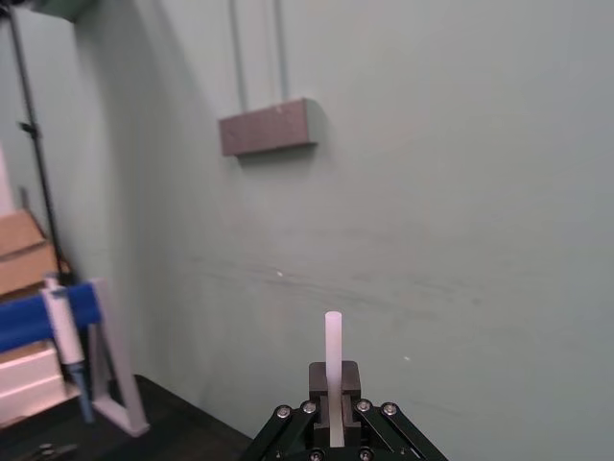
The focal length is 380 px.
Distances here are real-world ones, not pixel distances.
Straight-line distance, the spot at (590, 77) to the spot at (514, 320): 35.9 centimetres.
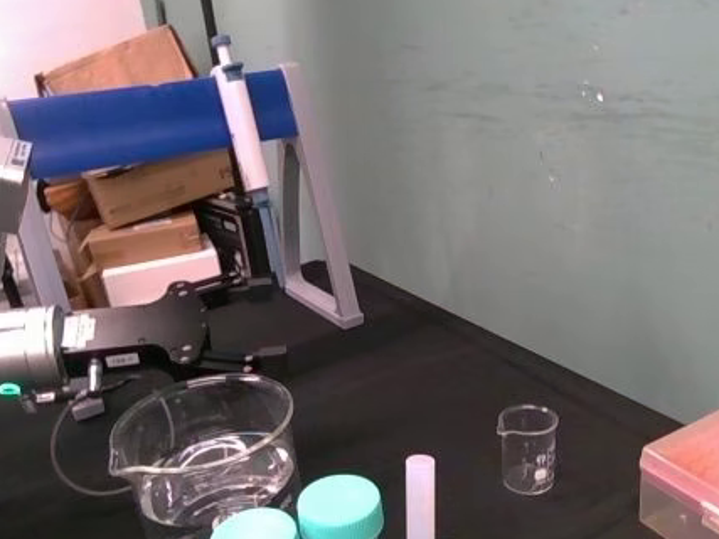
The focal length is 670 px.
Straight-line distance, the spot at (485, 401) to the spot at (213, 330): 34.5 centimetres.
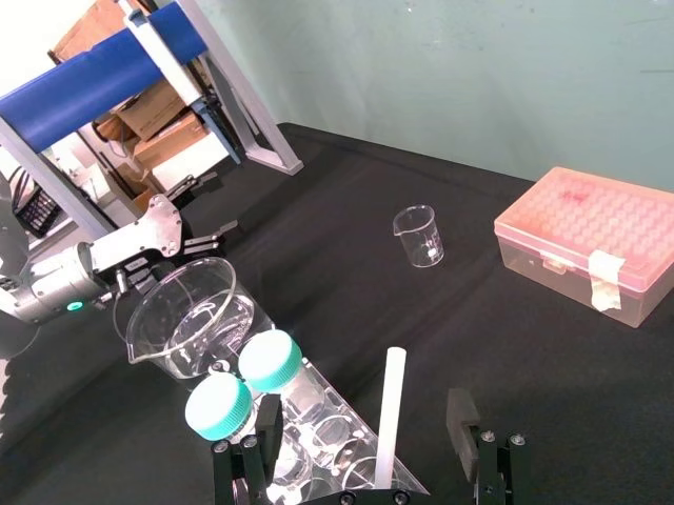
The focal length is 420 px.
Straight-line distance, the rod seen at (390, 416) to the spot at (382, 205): 37.7 centimetres.
